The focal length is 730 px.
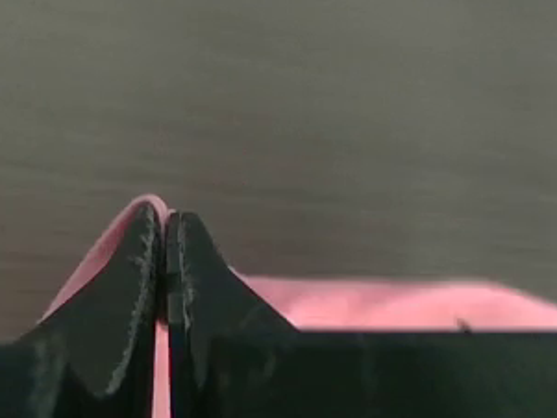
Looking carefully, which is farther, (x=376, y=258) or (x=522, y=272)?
(x=522, y=272)

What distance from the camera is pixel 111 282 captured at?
4.02 inches

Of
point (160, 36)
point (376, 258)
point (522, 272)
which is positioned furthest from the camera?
point (522, 272)

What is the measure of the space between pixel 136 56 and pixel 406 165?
10.66 inches

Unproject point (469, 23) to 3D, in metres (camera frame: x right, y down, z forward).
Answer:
(0.189, -0.186, 0.737)

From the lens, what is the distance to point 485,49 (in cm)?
74.5

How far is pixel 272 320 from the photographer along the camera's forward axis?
0.092 metres

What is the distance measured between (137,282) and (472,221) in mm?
644

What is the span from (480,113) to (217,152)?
29.1cm

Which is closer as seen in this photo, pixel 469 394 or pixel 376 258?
pixel 469 394

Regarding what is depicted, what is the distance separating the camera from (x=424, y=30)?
706 millimetres

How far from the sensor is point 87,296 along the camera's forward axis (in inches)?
3.77

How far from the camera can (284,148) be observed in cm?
61.7

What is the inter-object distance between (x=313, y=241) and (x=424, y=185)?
0.434ft

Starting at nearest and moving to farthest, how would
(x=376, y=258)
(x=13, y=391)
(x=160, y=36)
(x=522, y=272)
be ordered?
(x=13, y=391), (x=160, y=36), (x=376, y=258), (x=522, y=272)

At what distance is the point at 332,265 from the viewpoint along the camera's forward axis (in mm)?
632

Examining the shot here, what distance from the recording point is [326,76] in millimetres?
644

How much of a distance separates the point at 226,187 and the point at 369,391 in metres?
0.555

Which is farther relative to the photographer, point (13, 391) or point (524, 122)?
point (524, 122)

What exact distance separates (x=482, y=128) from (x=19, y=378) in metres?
0.733

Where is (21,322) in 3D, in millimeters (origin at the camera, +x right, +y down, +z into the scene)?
(-179, 79, 498)

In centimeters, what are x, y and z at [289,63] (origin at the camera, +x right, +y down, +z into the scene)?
(0.9, -12.6, 62.5)

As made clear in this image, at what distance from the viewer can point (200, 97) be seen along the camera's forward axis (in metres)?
0.580
